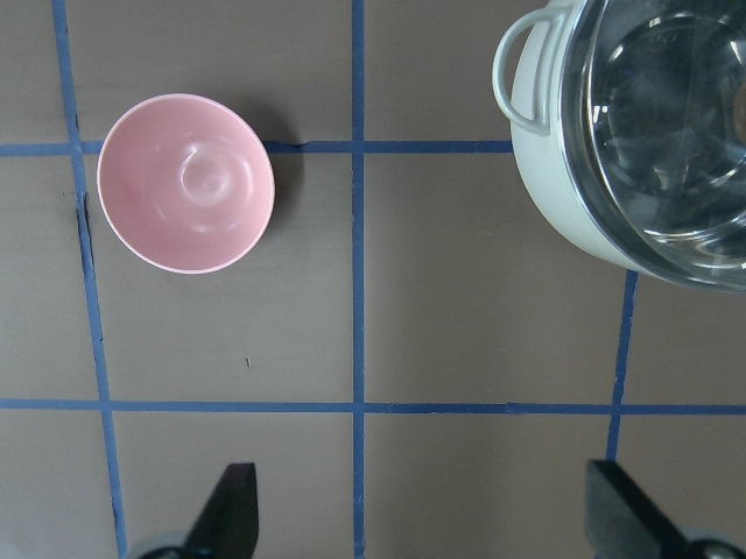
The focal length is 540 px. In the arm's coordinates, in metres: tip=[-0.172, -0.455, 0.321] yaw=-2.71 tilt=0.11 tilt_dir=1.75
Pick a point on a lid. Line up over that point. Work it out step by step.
Lid: at (659, 111)
Going straight down, the gripper lands at: (400, 268)
Error right in the picture ≈ 0.193 m
Error up in the picture ≈ 0.127 m
Picture right, in the arm's axes = (cos(yaw), sin(yaw)) = (cos(-2.71), sin(-2.71)) = (-0.908, -0.418)
Picture up, in the arm's axes = (-sin(yaw), cos(yaw)) = (0.418, -0.908)
Move = error right × picture right + error up × picture up = 0.193 × (-0.908, -0.418) + 0.127 × (0.418, -0.908) = (-0.122, -0.196) m
New position = tip + move = (-0.172, -0.455) + (-0.122, -0.196) = (-0.294, -0.651) m
Length of the move = √((-0.122)² + (-0.196)²) = 0.231 m
Lined up to begin with (within 0.02 m)? 0.231 ≥ 0.02, so no
